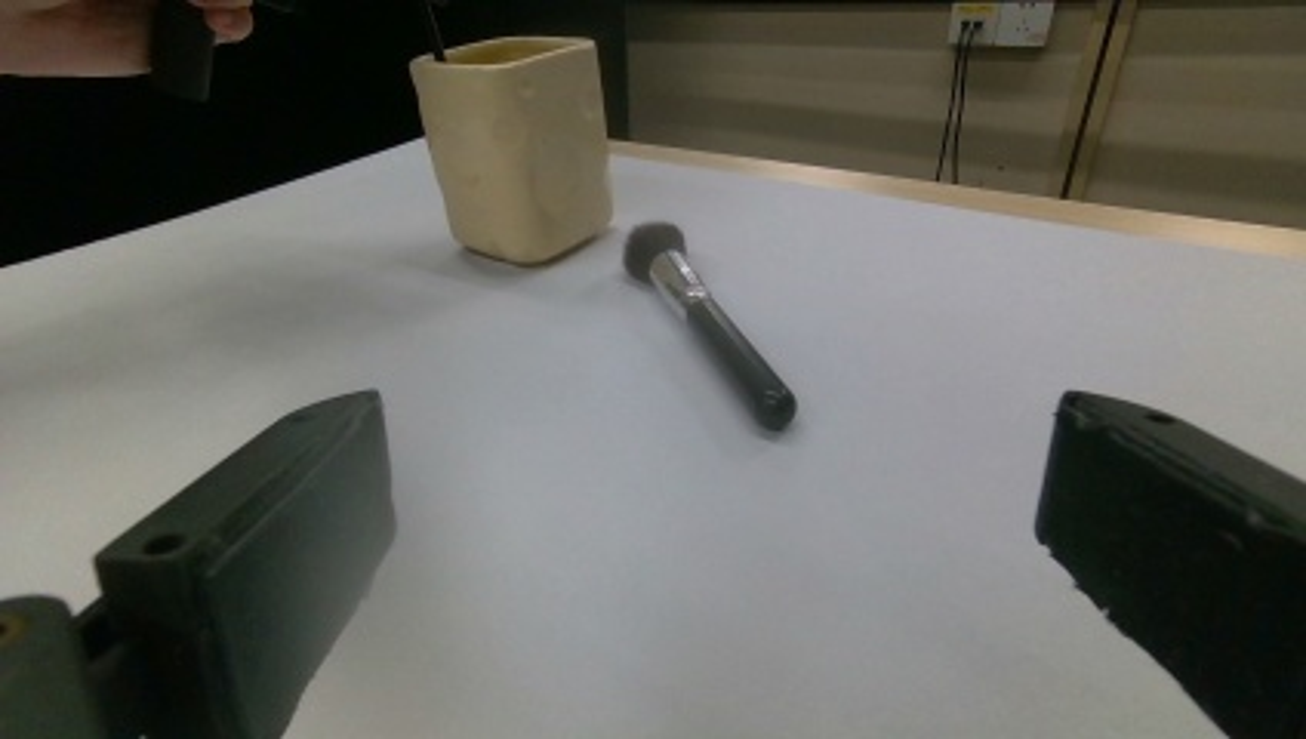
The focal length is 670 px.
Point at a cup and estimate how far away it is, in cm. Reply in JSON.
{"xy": [509, 100], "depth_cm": 33.0}
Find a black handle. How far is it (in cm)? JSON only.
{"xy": [774, 404], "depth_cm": 24.2}
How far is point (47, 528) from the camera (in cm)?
23.4
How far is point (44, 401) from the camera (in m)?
0.304
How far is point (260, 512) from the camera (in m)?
0.062
